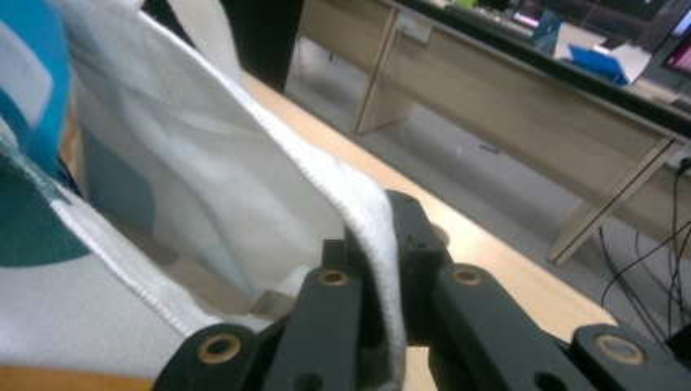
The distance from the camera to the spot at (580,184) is 1.46 m.
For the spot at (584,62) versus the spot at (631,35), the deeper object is the spot at (631,35).
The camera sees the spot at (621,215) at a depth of 1.44 m.
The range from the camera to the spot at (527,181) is 2.16 m.
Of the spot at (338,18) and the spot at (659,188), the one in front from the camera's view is the spot at (659,188).
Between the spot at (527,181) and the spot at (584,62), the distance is 0.99 m.
